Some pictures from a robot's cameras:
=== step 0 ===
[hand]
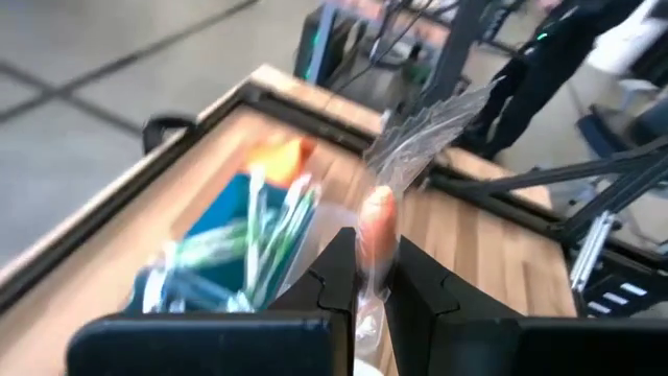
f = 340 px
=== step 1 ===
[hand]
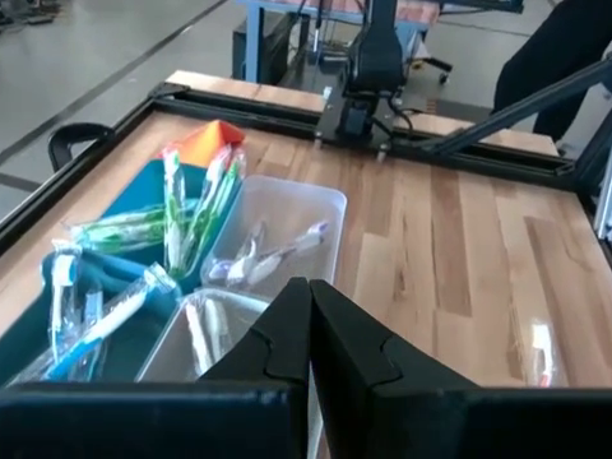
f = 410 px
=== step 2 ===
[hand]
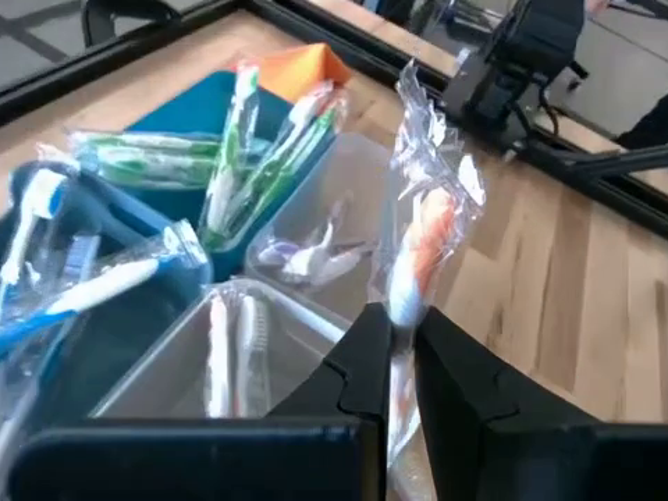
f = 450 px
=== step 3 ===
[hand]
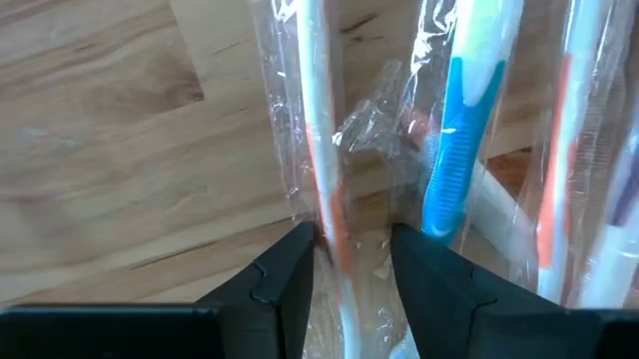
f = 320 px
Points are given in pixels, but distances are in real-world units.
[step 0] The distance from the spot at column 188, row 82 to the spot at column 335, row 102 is 173 centimetres.
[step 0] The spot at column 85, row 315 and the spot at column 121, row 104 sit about 184 centimetres from each other.
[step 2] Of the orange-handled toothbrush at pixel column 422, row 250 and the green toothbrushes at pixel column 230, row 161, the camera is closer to the orange-handled toothbrush.
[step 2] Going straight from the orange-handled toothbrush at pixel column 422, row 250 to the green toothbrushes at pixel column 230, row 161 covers 29 centimetres.
